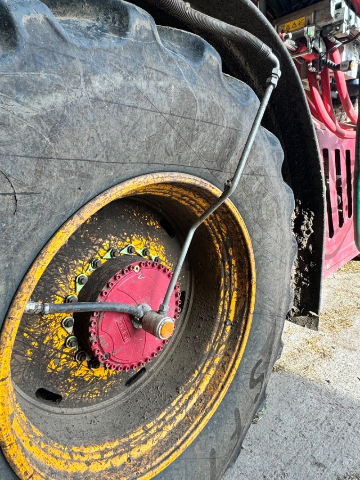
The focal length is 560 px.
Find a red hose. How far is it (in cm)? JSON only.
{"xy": [323, 110], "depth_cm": 285.4}
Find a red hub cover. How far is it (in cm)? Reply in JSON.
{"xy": [119, 326], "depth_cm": 168.9}
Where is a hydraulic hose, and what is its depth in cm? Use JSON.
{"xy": [81, 308], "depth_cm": 148.9}
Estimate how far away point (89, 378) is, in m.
1.775
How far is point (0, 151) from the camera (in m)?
1.213
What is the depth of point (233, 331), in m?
1.961
